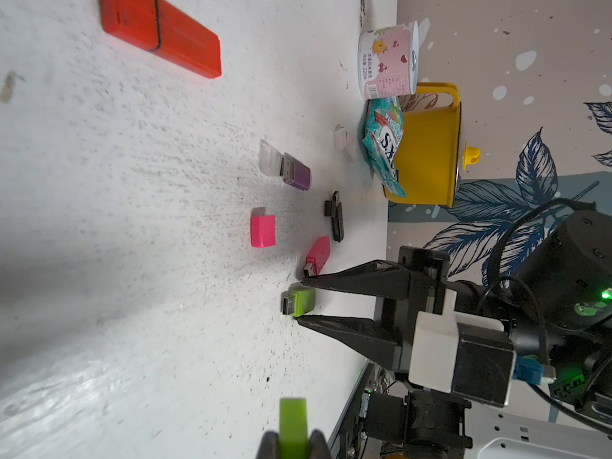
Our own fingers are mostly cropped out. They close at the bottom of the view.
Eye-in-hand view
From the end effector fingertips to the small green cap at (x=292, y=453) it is 1 centimetre.
